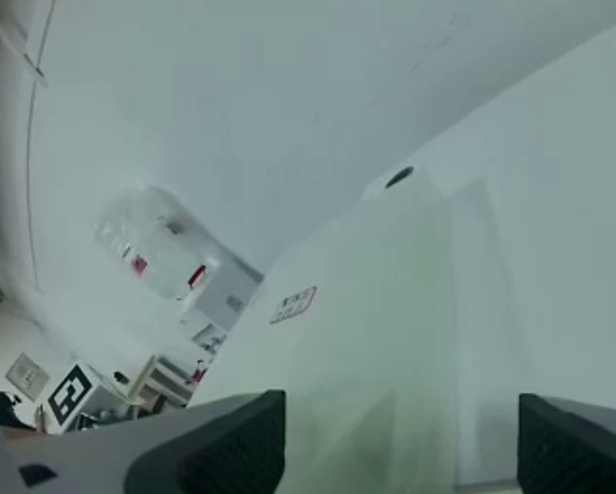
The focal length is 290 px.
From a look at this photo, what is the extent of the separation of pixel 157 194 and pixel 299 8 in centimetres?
90.4

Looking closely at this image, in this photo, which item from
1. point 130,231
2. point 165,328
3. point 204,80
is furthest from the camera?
point 165,328

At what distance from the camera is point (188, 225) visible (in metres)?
1.26

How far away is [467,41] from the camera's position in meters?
0.54

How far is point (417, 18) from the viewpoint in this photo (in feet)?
1.81

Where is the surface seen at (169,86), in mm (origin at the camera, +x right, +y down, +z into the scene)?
(-475, -515, 904)

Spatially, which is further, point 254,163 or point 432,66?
point 254,163

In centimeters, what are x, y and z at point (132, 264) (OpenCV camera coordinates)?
(-69.6, 6.5, 114.2)

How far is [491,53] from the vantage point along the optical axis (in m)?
0.53

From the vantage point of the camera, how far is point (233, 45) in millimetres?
755

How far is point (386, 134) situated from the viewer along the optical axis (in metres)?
0.76

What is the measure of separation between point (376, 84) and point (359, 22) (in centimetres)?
16.1

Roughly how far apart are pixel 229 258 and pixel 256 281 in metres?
0.16

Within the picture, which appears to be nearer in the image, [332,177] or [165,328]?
[332,177]

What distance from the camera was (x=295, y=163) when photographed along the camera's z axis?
919 mm

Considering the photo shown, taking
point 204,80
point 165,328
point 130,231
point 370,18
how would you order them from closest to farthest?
point 370,18, point 204,80, point 130,231, point 165,328

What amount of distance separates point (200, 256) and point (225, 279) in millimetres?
148

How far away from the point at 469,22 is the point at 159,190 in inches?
48.20

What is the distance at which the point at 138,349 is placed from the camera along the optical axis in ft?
7.92

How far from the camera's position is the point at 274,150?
0.92 meters

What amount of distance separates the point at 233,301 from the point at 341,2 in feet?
3.51

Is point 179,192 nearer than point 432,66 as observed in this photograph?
No

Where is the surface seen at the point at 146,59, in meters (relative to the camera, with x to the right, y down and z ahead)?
(-0.564, -0.603, 0.869)
